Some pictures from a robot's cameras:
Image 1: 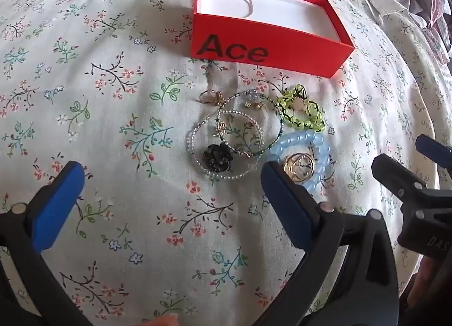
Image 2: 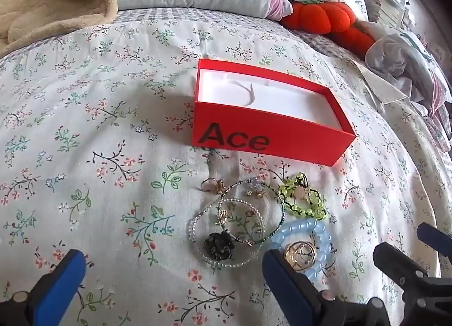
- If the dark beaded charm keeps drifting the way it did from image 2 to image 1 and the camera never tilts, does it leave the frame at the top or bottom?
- top
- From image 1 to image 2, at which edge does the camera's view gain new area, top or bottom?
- top
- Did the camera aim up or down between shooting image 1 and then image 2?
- up
